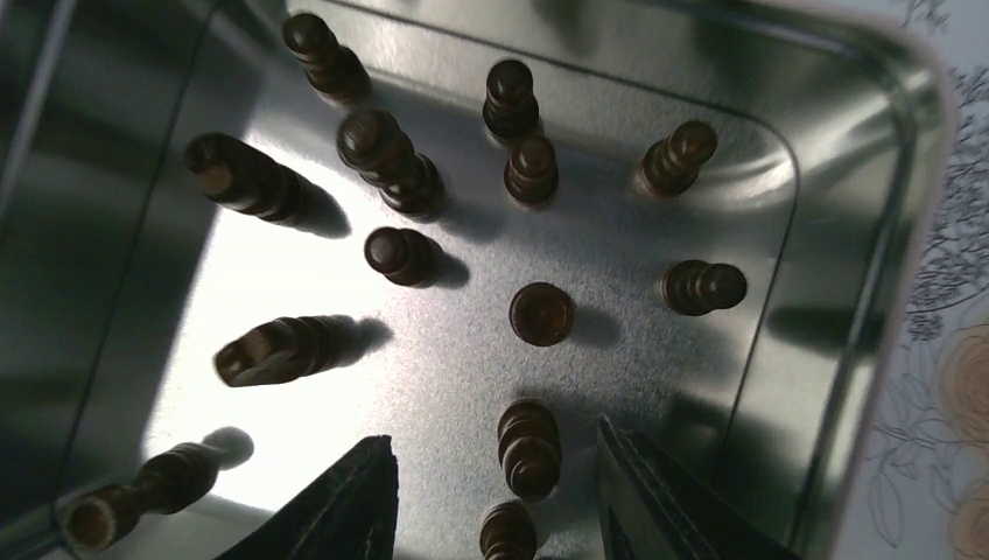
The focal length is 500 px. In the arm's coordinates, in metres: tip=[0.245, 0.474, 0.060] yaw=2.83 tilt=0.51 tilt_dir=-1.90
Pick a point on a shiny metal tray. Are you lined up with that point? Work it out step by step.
Shiny metal tray: at (840, 293)
Where the gripper would land: (507, 446)
Error right in the image ~ 0.074 m
Error up in the image ~ 0.032 m
Image right, in the arm's axes = (cos(yaw), sin(yaw)) = (cos(2.83), sin(2.83)) = (-0.952, 0.307)
Image up, in the arm's axes = (-sin(yaw), cos(yaw)) = (-0.307, -0.952)
Move = error right * image right + error up * image up = 0.074 * (-0.952, 0.307) + 0.032 * (-0.307, -0.952) = (-0.080, -0.008) m
New position = tip + move = (0.245, 0.474) + (-0.080, -0.008) = (0.165, 0.466) m
Length of the move = sqrt((-0.080)**2 + (-0.008)**2) = 0.080 m
Lined up (within 0.02 m)? 0.080 >= 0.02, so no
